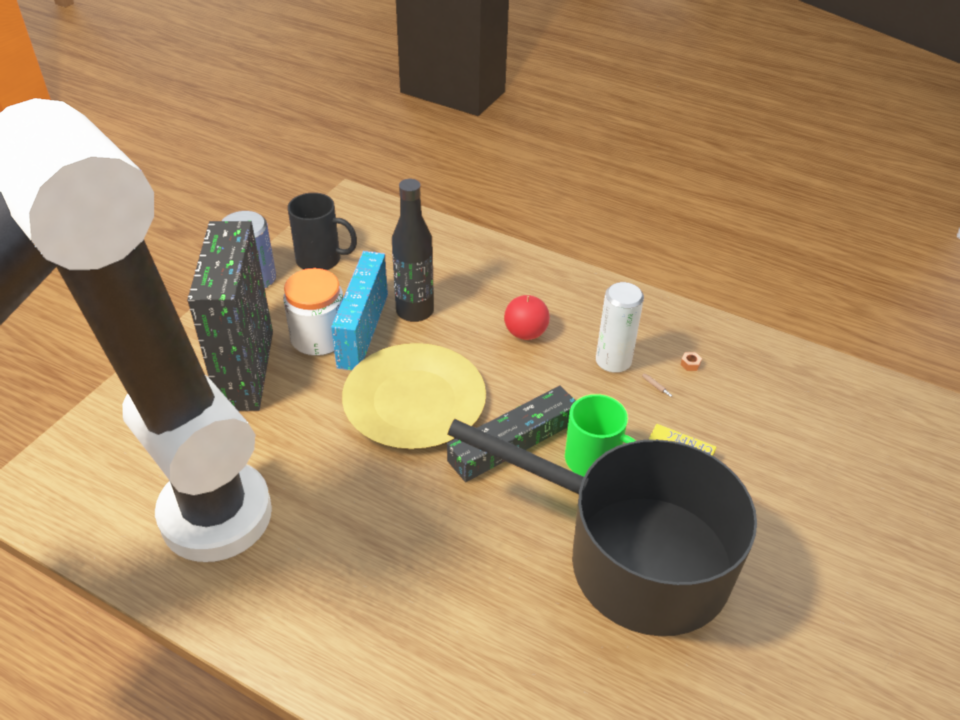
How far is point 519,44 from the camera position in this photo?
3.432 meters

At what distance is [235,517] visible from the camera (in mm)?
1116

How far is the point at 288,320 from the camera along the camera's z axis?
1.335m

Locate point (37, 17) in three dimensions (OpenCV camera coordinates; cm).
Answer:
(-169.0, -130.8, 351.8)

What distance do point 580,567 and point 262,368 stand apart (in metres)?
0.539

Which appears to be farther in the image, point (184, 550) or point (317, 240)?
point (317, 240)

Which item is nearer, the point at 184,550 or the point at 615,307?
the point at 184,550

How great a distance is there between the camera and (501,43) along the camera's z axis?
300.9 centimetres

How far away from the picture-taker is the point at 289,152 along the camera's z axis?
113.61 inches

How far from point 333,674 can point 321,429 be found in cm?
35.8

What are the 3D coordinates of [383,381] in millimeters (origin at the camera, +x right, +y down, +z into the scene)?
(-139, 31, 1324)

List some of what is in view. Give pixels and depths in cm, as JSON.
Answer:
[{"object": "jar", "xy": [312, 309], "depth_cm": 129.8}, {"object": "pot", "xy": [649, 529], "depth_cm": 115.1}]

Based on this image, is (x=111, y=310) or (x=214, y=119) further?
(x=214, y=119)

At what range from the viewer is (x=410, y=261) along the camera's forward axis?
1.336 m

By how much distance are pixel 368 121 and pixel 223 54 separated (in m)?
0.718

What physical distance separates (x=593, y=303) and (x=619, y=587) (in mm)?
563

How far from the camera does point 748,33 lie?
11.585ft

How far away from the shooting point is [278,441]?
124.6 cm
